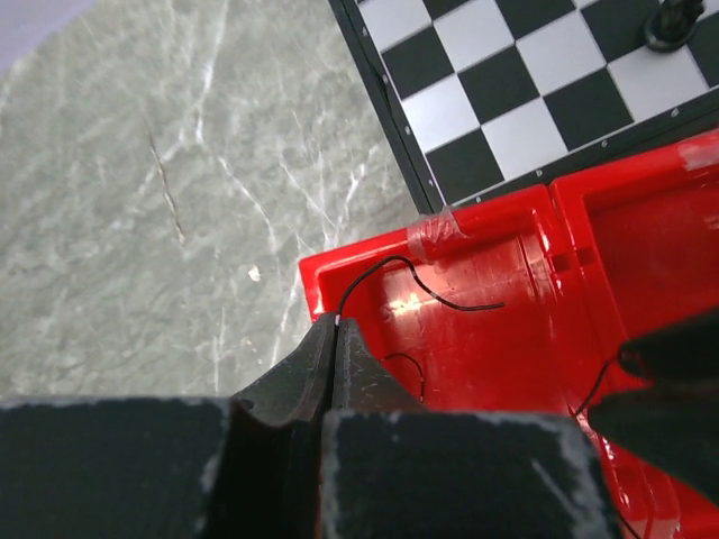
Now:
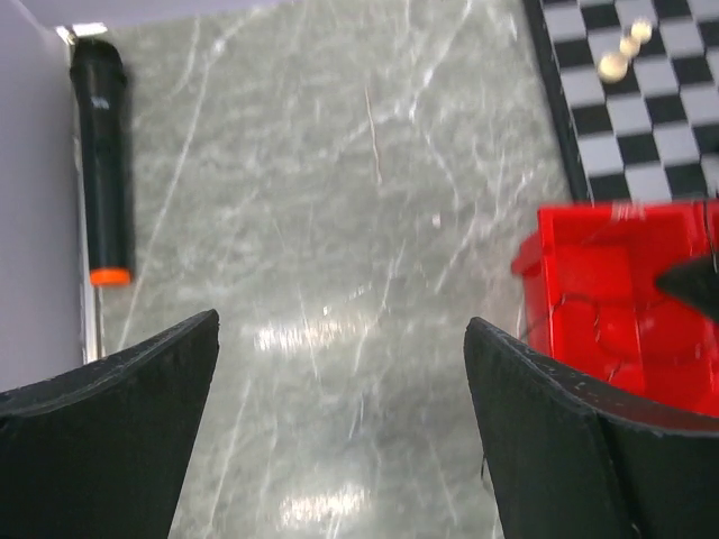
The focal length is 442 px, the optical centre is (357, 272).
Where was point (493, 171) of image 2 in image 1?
[311, 181]
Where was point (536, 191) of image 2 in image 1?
[373, 192]
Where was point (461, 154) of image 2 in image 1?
[267, 170]
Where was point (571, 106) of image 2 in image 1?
[382, 49]
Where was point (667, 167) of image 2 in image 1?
[552, 97]
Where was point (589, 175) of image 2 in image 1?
[427, 150]
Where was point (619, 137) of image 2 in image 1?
[464, 73]
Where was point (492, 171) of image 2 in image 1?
[310, 181]
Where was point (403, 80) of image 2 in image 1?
[182, 93]
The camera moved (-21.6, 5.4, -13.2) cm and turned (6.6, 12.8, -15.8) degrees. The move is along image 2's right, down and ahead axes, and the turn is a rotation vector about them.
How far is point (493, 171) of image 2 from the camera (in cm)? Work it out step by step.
Same point in image 1: (311, 181)
Lens distortion: small
With the camera's turn undone = (311, 181) rotated by (-6.6, -12.8, 15.8) degrees = (231, 207)
Disparity in x = 231 - 493 = -262 px
Pixels from centre = 231 - 357 = -126 px
Depth = (focal length * move right - pixels from centre * move ahead) / disparity = (442 * (-21.6) - (-126) * (-13.2)) / (-262) = (-9547.2 - 1663.2) / (-262) = -11210.4 / (-262) = 42.8 cm
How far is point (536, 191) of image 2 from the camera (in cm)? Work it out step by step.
Same point in image 1: (373, 192)
Lens distortion: small
With the camera's turn undone = (373, 192) rotated by (-6.6, -12.8, 15.8) degrees = (289, 236)
Disparity in x = 289 - 536 = -247 px
Pixels from centre = 289 - 357 = -68 px
Depth = (focal length * move right - pixels from centre * move ahead) / disparity = (442 * (-21.6) - (-68) * (-13.2)) / (-247) = (-9547.2 - 897.6) / (-247) = -10444.8 / (-247) = 42.3 cm
